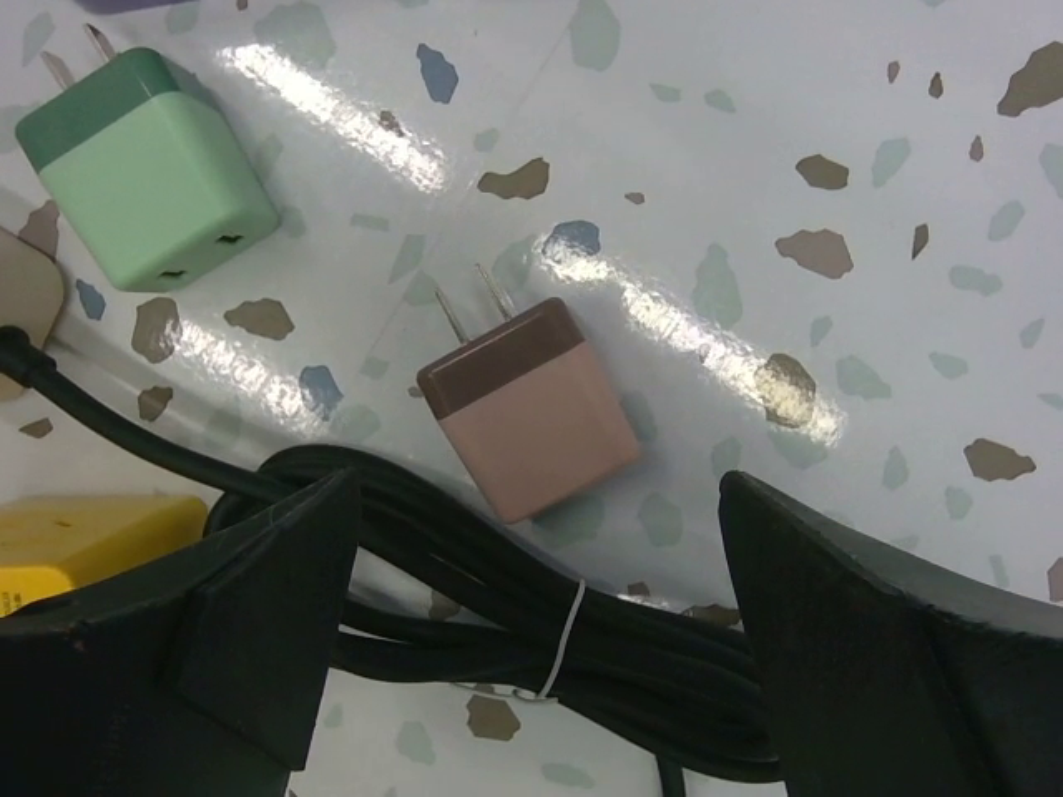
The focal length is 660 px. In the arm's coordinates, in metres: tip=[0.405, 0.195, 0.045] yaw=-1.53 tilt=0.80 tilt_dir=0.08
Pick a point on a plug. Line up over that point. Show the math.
Plug: pixel (135, 150)
Where the gripper would land: (540, 479)
Offset right in the image ≈ -0.095 m
Offset up in the image ≈ 0.078 m
Image right, in the arm's axes = (cos(yaw), sin(yaw)) = (cos(-1.53), sin(-1.53)) = (0.041, -0.999)
Image up, in the arm's axes = (-sin(yaw), cos(yaw)) = (0.999, 0.041)
Move = offset right * image right + offset up * image up = -0.095 * (0.041, -0.999) + 0.078 * (0.999, 0.041) = (0.074, 0.098) m
Target = tip + move = (0.405, 0.195) + (0.074, 0.098) = (0.479, 0.293) m
Distance to move = sqrt(0.074^2 + 0.098^2) = 0.123 m
Lined up already (within 0.02 m)? 0.123 >= 0.02, so no
